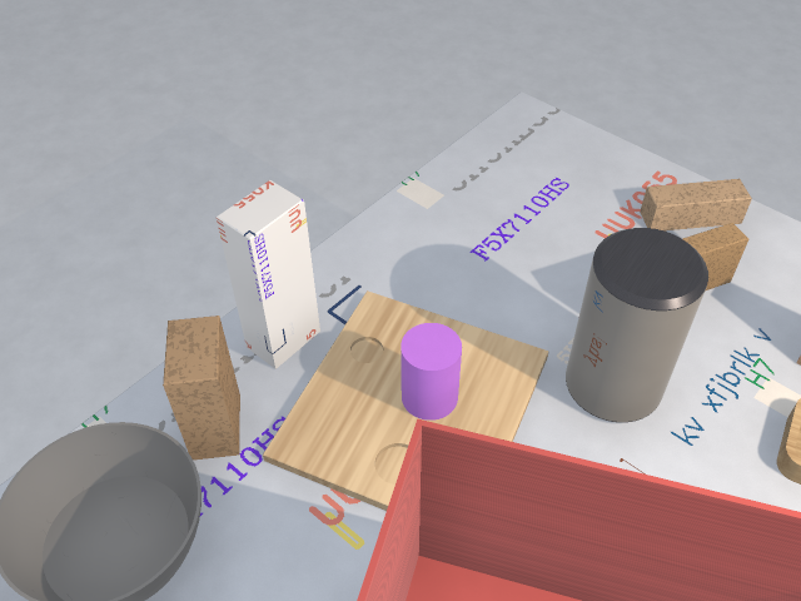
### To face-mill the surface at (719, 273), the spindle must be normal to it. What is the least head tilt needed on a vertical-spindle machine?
about 90°

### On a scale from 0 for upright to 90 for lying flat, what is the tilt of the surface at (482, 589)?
about 90°

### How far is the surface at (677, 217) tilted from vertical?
about 0°

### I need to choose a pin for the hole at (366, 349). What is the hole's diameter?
about 2 cm

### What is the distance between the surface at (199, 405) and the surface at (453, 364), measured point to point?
about 15 cm

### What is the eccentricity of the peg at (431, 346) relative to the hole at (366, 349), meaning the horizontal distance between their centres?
about 6 cm

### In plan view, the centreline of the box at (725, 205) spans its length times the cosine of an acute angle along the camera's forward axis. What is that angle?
about 83°

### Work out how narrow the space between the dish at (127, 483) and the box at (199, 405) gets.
about 1 cm

